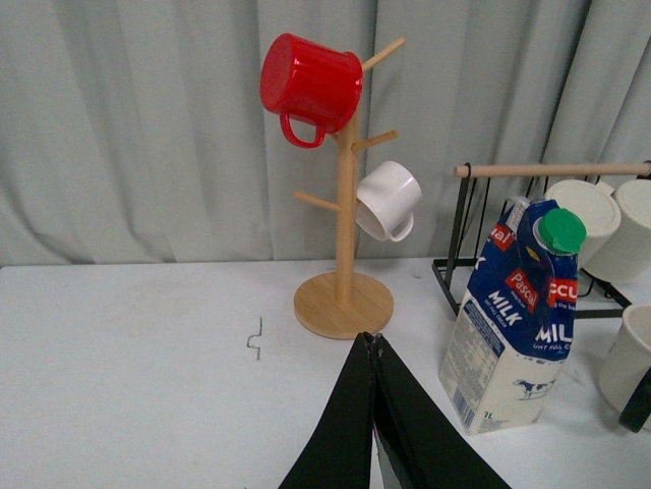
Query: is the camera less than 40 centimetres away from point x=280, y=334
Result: no
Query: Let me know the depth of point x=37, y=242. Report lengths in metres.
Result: ~0.567 metres
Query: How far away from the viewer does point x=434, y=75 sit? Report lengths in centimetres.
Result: ~44.8 centimetres
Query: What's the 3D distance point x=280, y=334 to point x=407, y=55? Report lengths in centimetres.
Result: ~34.2 centimetres
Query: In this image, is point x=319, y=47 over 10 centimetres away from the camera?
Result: yes
